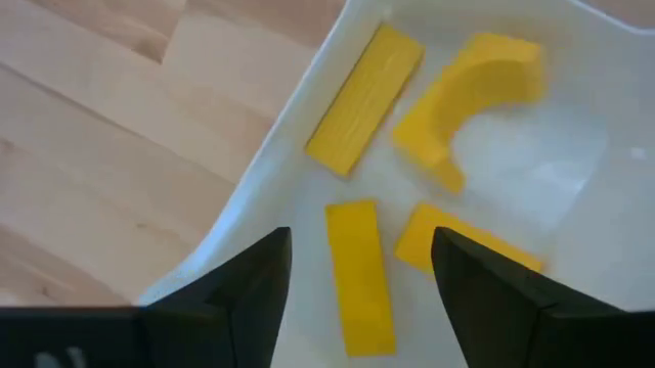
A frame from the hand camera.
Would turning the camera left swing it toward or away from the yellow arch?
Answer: Away from
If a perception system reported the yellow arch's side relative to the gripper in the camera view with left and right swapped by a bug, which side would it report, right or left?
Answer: Left
